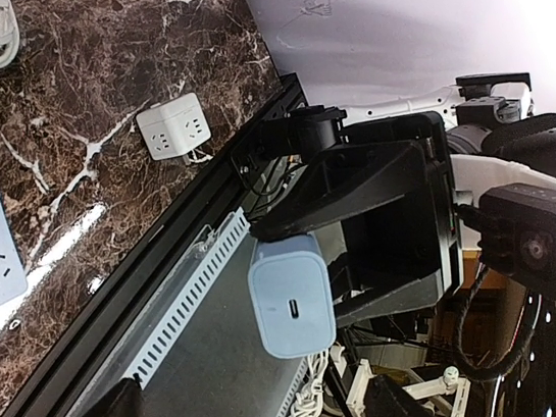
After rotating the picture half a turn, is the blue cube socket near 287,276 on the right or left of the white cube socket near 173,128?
Left

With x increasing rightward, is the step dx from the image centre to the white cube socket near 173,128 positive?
No

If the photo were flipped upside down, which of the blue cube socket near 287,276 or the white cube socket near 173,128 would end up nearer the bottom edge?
The white cube socket

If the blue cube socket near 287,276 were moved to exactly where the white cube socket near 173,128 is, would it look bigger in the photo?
No

